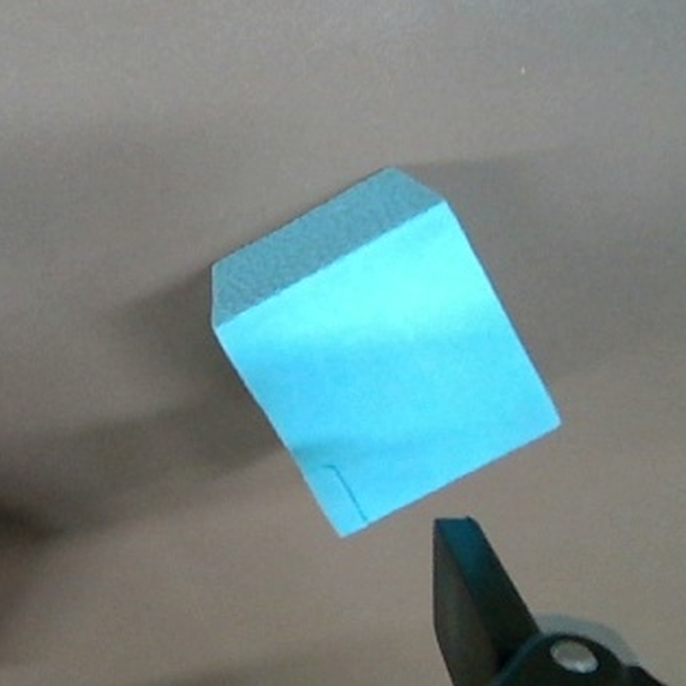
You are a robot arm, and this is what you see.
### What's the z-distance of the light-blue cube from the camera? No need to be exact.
roughly 187 mm

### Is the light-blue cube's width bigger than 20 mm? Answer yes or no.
yes

